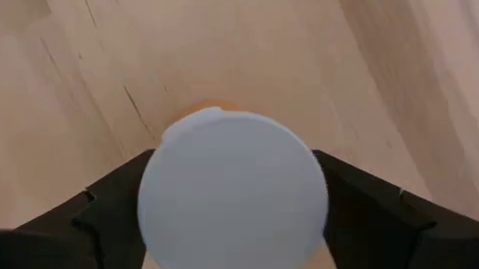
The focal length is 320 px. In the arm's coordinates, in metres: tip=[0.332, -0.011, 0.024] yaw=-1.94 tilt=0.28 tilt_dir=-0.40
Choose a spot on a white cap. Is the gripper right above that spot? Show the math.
White cap: pixel (233, 194)
Where the gripper would land: (237, 160)
Gap right in the image ≈ -0.005 m
Gap up in the image ≈ 0.001 m
Image right, in the arm's axes = (cos(yaw), sin(yaw)) = (cos(-1.94), sin(-1.94)) = (-0.361, -0.933)
Image up, in the arm's axes = (-sin(yaw), cos(yaw)) = (0.933, -0.361)
Move = gap right × image right + gap up × image up = -0.005 × (-0.361, -0.933) + 0.001 × (0.933, -0.361) = (0.003, 0.004) m
Target = tip + move = (0.332, -0.011) + (0.003, 0.004) = (0.335, -0.007) m
Distance to move = √(0.003² + 0.004²) = 0.005 m
Lined up (within 0.02 m)? 0.005 < 0.02, so yes
